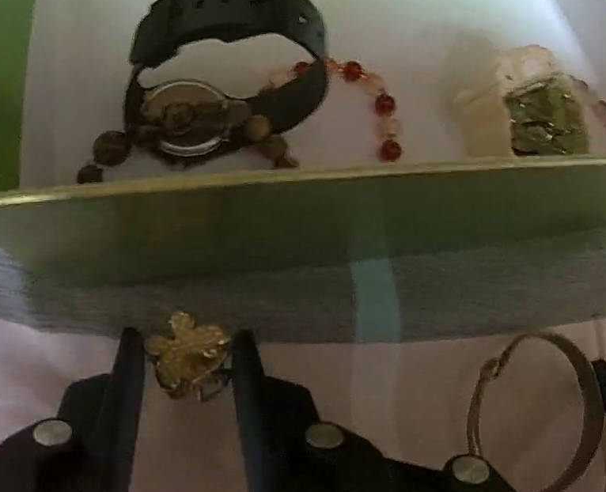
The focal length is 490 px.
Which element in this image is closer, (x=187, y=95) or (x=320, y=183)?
(x=320, y=183)

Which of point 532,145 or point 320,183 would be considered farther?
point 532,145

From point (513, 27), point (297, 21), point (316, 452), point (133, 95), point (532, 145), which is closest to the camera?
point (316, 452)

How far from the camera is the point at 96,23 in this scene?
0.538ft

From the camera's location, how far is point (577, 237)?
0.18 meters

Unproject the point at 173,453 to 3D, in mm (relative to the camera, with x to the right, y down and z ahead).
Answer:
(-35, 61, 128)

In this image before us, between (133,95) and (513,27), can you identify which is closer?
(133,95)

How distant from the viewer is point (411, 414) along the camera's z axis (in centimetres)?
14.8

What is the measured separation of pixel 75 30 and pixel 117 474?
0.16 meters

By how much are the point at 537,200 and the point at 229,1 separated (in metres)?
0.10

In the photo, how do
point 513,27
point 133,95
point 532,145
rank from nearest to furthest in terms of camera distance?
point 133,95, point 532,145, point 513,27

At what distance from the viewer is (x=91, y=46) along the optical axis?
0.16 m

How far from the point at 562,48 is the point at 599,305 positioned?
13.7 centimetres

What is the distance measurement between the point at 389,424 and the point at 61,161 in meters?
0.14

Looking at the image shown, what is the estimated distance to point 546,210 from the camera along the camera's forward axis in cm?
13.6

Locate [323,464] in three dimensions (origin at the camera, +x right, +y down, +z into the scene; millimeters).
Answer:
(5, 38, 79)

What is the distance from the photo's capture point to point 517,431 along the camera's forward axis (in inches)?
6.12

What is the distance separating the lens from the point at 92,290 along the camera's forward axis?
5.32 inches

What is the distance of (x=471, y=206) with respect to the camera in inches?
4.63

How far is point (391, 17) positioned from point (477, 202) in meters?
0.12

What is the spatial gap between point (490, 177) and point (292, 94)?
0.07 m

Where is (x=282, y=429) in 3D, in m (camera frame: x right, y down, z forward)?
(-0.003, 0.034, 0.086)

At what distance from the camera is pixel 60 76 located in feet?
0.51
